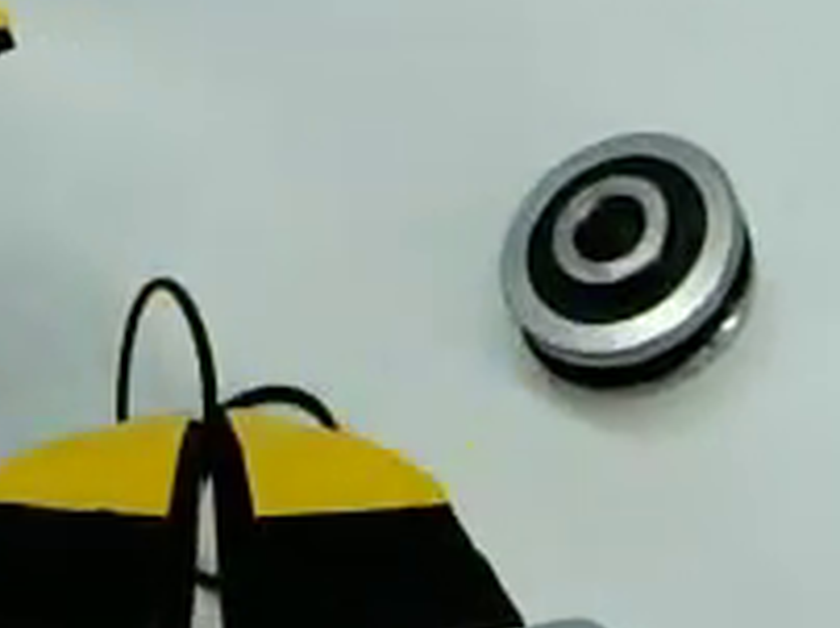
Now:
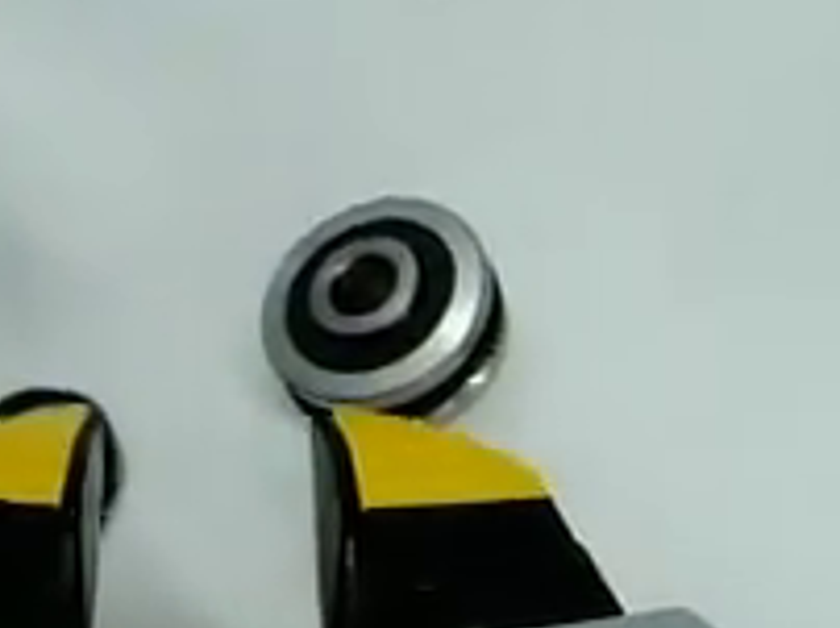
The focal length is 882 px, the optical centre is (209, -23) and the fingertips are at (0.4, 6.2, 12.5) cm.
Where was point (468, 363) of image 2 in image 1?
[721, 308]
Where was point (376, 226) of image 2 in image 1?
[619, 164]
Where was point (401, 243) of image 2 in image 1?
[647, 181]
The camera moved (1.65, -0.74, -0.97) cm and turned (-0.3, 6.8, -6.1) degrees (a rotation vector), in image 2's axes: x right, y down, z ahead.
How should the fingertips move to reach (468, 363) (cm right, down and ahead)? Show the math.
Match in image 1: (721, 308)
Lens distortion: too large to triangulate
Depth: about 13.3 cm
Right of the camera: about 4.3 cm
Down from the camera: about 6.4 cm
Offset = (right, down, depth) - fingertips = (4.3, 6.4, 13.3) - (0.4, 6.2, 12.5) = (3.9, 0.2, 0.8) cm
Is that point where the fingertips would close? maybe
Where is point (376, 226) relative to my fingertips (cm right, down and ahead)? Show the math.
Match in image 1: (619, 164)
Lens distortion: too large to triangulate
Depth: about 15.3 cm
Right of the camera: about 3.0 cm
Down from the camera: about 4.5 cm
Offset = (right, down, depth) - fingertips = (3.0, 4.5, 15.3) - (0.4, 6.2, 12.5) = (2.6, -1.7, 2.8) cm
Is that point where the fingertips would close? no
